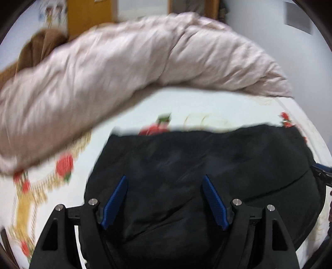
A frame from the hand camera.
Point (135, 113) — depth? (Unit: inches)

That's 13 in.

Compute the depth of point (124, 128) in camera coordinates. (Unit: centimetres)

I'd say 30 cm.

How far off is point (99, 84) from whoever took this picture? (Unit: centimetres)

Point (99, 84) sits about 24 cm away.

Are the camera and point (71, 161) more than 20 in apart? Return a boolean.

False

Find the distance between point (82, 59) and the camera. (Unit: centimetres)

About 22 cm.

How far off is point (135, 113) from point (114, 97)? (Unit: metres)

0.07 m or so.

